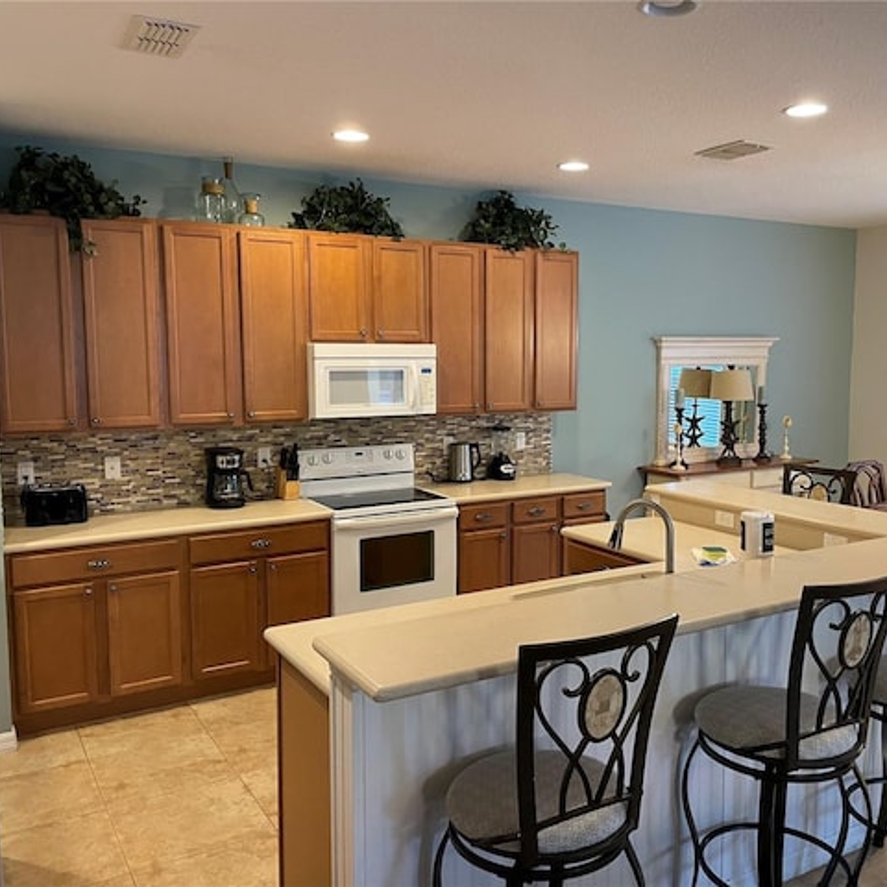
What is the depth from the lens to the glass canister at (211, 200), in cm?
422.7
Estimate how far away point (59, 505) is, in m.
3.94
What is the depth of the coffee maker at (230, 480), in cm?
435.2
